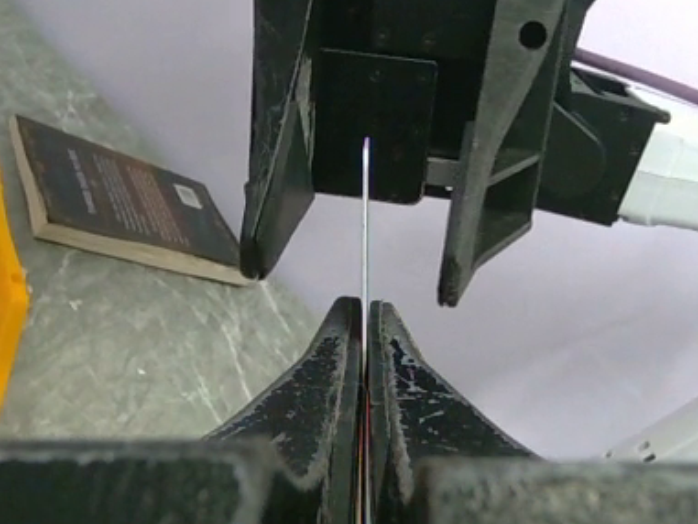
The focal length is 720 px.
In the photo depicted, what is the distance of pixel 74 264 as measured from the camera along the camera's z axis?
54.7 cm

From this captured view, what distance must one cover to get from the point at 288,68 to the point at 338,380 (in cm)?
11.5

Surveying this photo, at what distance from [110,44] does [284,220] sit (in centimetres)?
69.6

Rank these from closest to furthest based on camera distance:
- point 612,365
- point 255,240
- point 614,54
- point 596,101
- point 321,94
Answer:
point 255,240, point 321,94, point 596,101, point 614,54, point 612,365

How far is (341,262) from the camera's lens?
2.550 ft

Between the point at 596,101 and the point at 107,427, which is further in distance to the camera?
the point at 107,427

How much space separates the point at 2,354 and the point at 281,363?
11.90 inches

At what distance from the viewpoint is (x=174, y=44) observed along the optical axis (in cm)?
77.4

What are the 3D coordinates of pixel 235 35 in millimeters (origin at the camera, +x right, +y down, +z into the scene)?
(-120, -239, 752)

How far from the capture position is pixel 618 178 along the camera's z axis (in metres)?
0.315

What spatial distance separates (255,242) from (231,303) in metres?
0.492

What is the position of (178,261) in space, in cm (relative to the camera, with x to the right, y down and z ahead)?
(-14.7, -0.1, 62.7)

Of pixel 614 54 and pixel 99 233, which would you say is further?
pixel 614 54

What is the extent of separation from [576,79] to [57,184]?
0.423 meters

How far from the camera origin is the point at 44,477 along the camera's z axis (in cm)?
3.4

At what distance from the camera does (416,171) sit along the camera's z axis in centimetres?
23.5

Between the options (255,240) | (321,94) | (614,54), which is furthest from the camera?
(614,54)

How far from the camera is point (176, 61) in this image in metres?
0.778

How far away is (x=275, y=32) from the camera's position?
0.648 feet

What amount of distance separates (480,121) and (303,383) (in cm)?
10.9

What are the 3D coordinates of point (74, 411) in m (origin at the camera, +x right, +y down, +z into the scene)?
(-0.169, 0.092, 0.450)

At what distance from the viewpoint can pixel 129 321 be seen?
0.544 metres
